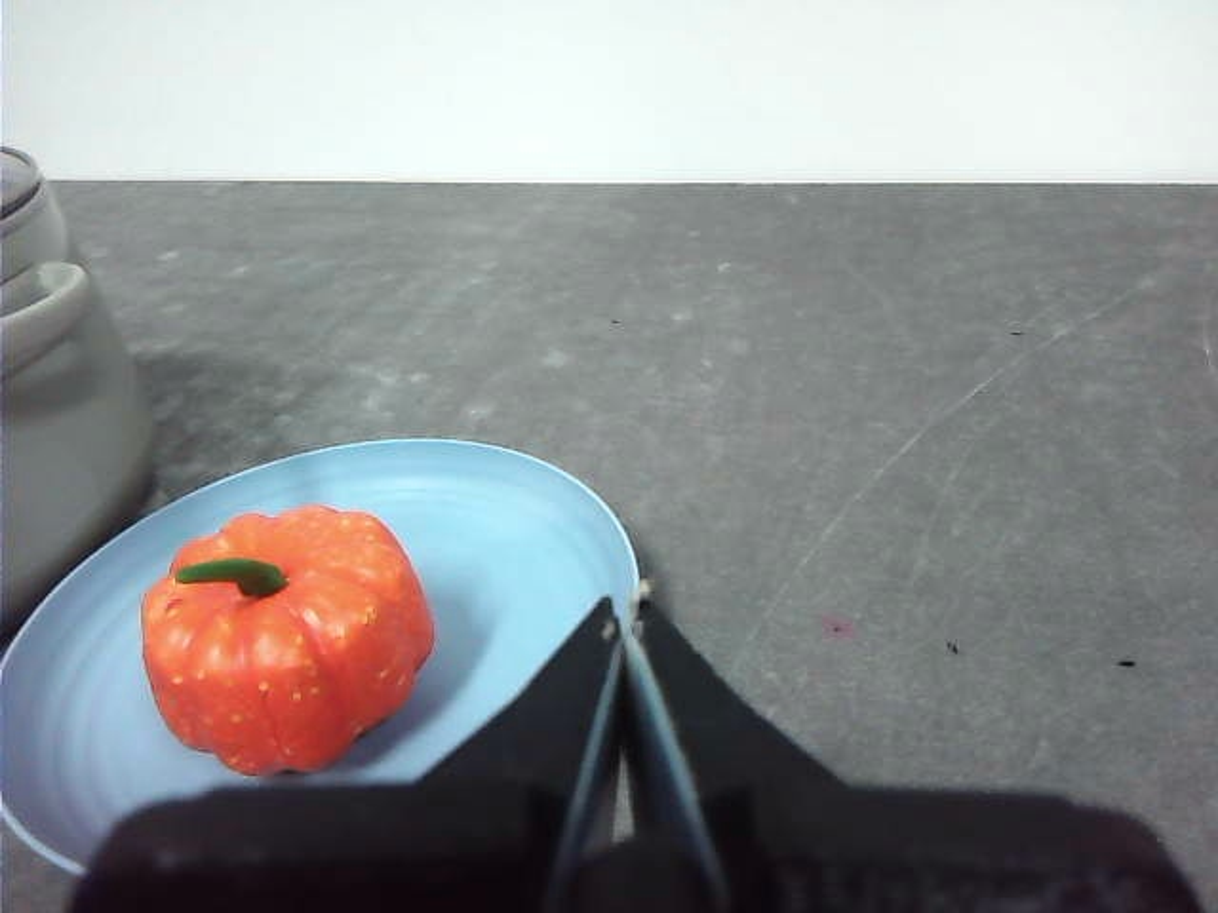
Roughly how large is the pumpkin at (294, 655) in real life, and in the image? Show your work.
Real size ≈ 8.1 cm
Opposite edges: (227, 521), (344, 754)
Size in pixels = √((344 − 227)² + (754 − 521)²) = 261 px
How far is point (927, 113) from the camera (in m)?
0.683
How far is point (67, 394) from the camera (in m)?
0.296
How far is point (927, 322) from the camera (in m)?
0.486
